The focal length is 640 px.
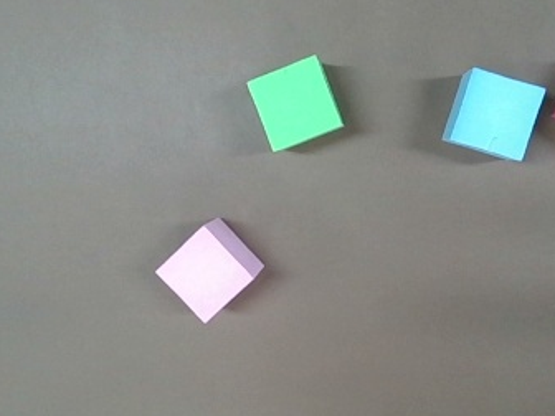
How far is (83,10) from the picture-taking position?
0.598 m

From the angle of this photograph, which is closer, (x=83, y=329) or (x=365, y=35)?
(x=365, y=35)

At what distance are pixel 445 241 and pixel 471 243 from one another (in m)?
0.024

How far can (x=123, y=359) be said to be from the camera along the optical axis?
24.69 inches

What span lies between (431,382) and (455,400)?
0.029m

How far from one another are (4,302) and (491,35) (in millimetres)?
518

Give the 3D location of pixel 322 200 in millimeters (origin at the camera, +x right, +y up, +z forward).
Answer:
(42, 6, 586)

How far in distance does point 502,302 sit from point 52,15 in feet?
1.593

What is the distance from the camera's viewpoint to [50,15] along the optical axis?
60.2cm

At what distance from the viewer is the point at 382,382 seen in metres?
0.595

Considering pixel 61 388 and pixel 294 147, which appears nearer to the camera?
pixel 294 147

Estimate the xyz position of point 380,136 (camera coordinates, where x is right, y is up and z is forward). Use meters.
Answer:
(0.093, 0.064, 0.573)

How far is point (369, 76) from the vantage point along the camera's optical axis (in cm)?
57.0

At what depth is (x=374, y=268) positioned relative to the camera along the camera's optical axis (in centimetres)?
58.6

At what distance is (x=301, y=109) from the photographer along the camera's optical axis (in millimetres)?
521

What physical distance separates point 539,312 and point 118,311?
39.7 centimetres

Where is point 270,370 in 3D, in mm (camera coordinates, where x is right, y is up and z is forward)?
(-6, -156, 609)

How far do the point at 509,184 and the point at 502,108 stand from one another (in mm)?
89

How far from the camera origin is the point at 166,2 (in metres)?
0.587

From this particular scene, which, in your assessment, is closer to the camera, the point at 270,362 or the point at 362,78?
the point at 362,78

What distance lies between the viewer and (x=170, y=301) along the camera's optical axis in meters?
0.615
